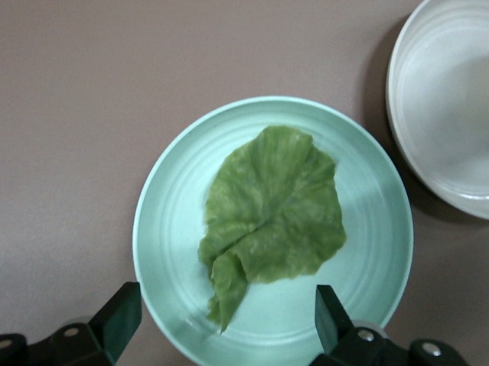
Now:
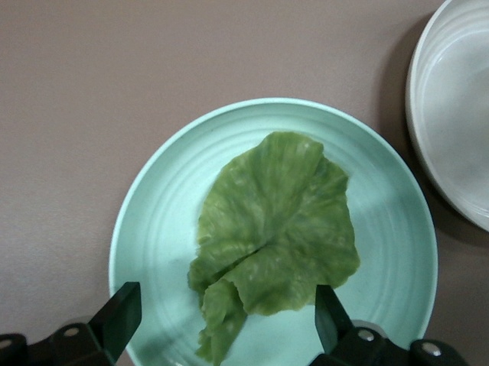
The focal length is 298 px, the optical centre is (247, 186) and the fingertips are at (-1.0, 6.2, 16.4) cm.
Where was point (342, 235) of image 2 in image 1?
[330, 214]
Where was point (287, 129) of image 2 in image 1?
[280, 123]
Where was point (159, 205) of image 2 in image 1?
[172, 191]
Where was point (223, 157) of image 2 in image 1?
[225, 148]
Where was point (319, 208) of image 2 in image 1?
[310, 192]
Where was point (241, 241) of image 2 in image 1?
[243, 221]
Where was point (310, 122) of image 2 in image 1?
[301, 116]
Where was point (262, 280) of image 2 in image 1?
[262, 254]
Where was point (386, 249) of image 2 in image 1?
[370, 226]
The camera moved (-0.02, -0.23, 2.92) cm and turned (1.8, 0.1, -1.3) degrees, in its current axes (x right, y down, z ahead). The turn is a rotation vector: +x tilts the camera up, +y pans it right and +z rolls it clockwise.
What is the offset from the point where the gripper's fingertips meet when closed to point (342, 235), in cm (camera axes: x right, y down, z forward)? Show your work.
In image 1: (330, 214)
Lens distortion: small
With the camera's turn undone = (330, 214) rotated by (-1.8, -0.1, 1.3) degrees = (329, 225)
Shift in x = 329 - 342 = -13 px
Pixels from centre = 329 - 247 = 82 px
Depth = (focal length · move right - pixels from centre · move ahead) / shift = (298 · (-0.02) - 82 · 2.92) / (-13) = (-5.96 - 239.44) / (-13) = -245.4 / (-13) = 18.9 cm
Right of the camera = (x - centre x) · depth / focal length = (342 - 247) · 18.9 / 298 = 6.0 cm
Down from the camera = (y - centre y) · depth / focal length = (235 - 186) · 18.9 / 298 = 3.1 cm
Offset = (right, down, depth) - fingertips = (6.0, 3.1, 18.9) - (-1.0, 6.2, 16.4) = (7.0, -3.1, 2.5) cm
Between the fingers? no
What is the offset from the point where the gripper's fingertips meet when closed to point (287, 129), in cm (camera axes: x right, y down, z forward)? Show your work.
In image 1: (280, 123)
Lens distortion: small
With the camera's turn undone = (280, 123) rotated by (-1.8, -0.1, 1.3) degrees = (281, 133)
Shift in x = 281 - 287 = -6 px, too small to triangulate
Estimated depth ≈ 19.4 cm
Right of the camera = (x - centre x) · depth / focal length = (287 - 247) · 19.4 / 298 = 2.6 cm
Down from the camera = (y - centre y) · depth / focal length = (129 - 186) · 19.4 / 298 = -3.7 cm
Offset = (right, down, depth) - fingertips = (2.6, -3.7, 19.4) - (-1.0, 6.2, 16.4) = (3.6, -9.9, 3.0) cm
Between the fingers? no
